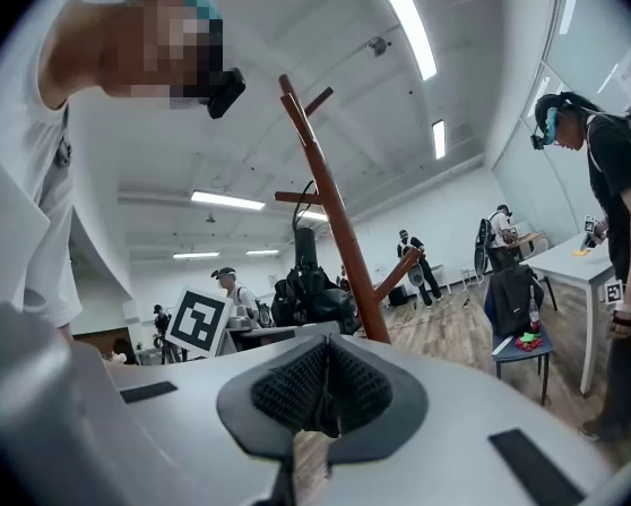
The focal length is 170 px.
I'd like the distance from the camera to the umbrella at 305,246.
[A] 0.07 metres
[B] 0.14 metres
[C] 0.49 metres
[D] 0.26 metres
D
I'd like the distance from the camera to the spot at pixel 212,264.
[A] 5.62 metres
[B] 1.34 metres
[C] 2.16 metres
[D] 3.48 metres
A
I'd like the distance from the camera to the stand at 329,207.
[A] 0.26 metres
[B] 0.17 metres
A
I'd like the distance from the camera to the spot at pixel 345,232.
[A] 0.25 metres
[B] 0.04 metres
[C] 0.07 metres
[D] 0.14 metres
A
